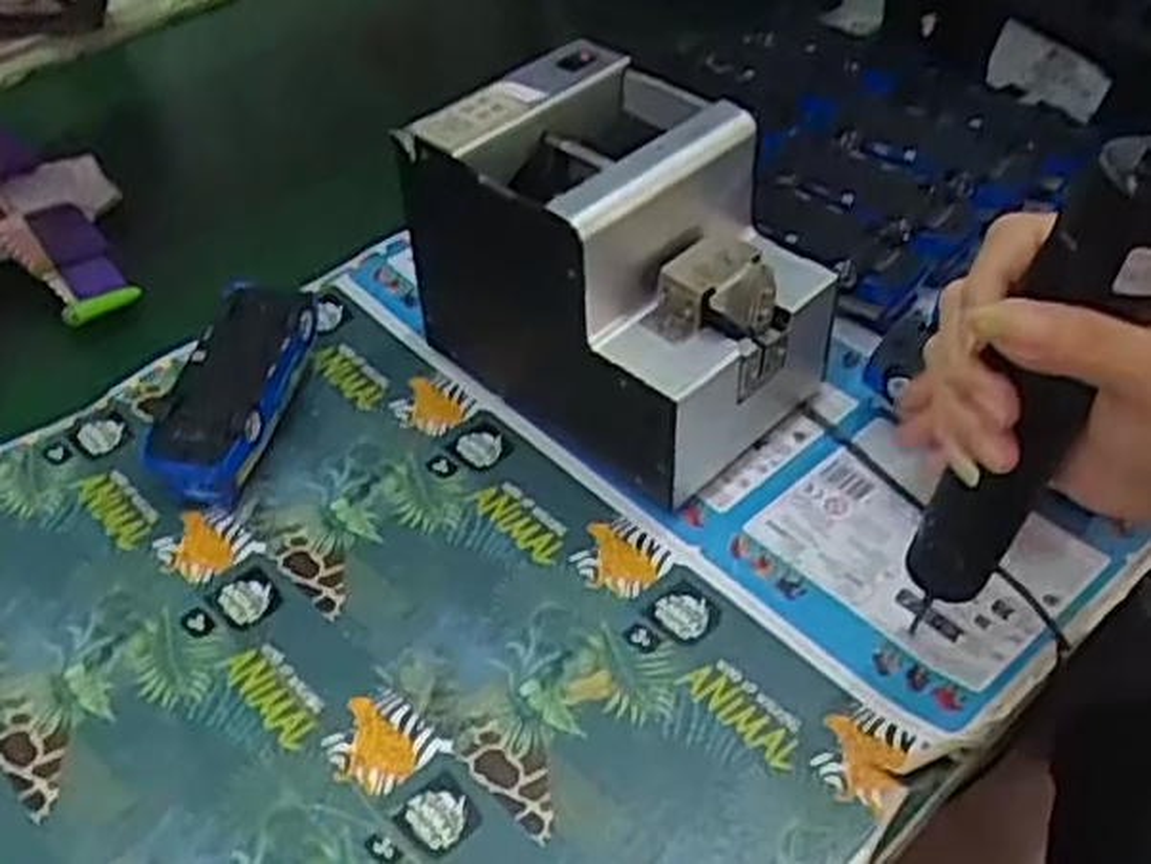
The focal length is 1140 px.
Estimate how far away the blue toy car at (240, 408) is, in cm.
59.0
